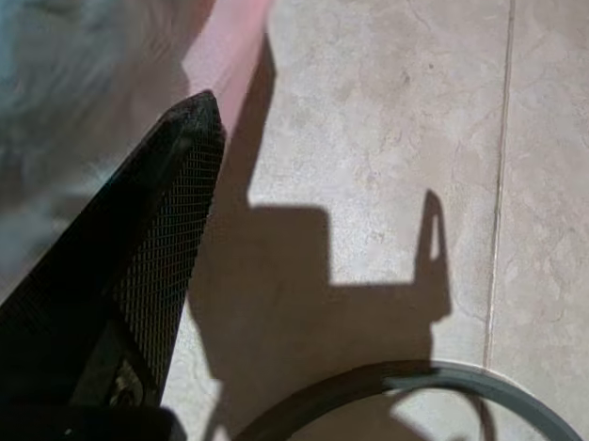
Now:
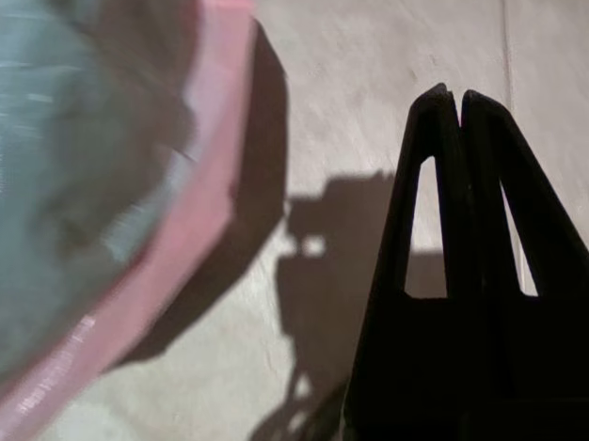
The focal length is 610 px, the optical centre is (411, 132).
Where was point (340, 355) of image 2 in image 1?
[278, 373]
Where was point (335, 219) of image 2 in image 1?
[298, 218]
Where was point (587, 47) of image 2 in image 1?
out of view
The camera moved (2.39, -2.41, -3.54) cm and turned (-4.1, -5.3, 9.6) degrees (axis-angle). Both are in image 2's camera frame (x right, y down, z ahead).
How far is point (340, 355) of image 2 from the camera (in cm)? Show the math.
Same point in image 1: (278, 373)
Lens distortion: small
Without the rotation = (278, 373) rotated by (4.1, 5.3, -9.6) degrees = (375, 335)
Disparity in x = 375 - 340 = 35 px
Pixels from centre = 375 - 411 = -36 px
Depth = (focal length * move right - pixels from centre * move ahead) / disparity = (610 * 2.39 - (-36) * (-3.54)) / 35 = (1457.9 - 127.44) / 35 = 1330.46 / 35 = 38.0 cm
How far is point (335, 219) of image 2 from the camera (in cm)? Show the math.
Same point in image 1: (298, 218)
Lens distortion: small
Without the rotation = (298, 218) rotated by (4.1, 5.3, -9.6) degrees = (368, 186)
Disparity in x = 368 - 335 = 33 px
Pixels from centre = 368 - 411 = -43 px
Depth = (focal length * move right - pixels from centre * move ahead) / disparity = (610 * 2.39 - (-43) * (-3.54)) / 33 = (1457.9 - 152.22) / 33 = 1305.68 / 33 = 39.6 cm
